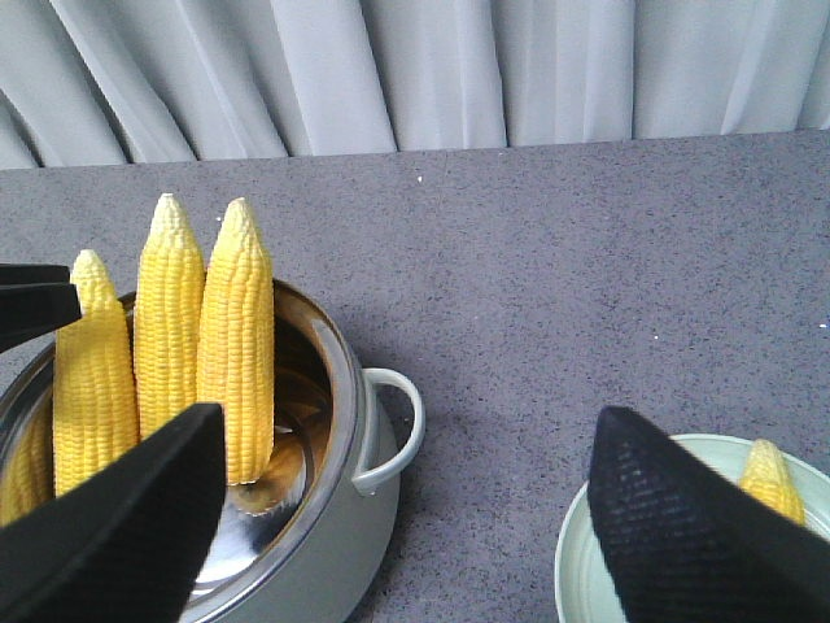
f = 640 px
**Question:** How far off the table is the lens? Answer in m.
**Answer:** The camera is at 0.443 meters.

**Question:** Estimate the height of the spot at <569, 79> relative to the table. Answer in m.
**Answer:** It's 0.069 meters up.

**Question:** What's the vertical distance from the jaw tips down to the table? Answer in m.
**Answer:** I'd estimate 0.333 meters.

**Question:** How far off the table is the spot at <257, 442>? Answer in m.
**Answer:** It's 0.090 meters up.

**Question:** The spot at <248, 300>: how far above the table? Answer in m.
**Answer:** Its height is 0.159 meters.

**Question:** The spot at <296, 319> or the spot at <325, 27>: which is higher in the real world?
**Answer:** It's the spot at <325, 27>.

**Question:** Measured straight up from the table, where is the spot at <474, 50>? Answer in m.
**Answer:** It's 0.117 meters up.

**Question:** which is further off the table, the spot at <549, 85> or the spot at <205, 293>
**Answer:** It's the spot at <205, 293>.

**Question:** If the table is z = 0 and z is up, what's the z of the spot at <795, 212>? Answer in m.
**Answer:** Its height is 0.000 meters.

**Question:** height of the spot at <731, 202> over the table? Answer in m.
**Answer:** It's 0.000 meters up.

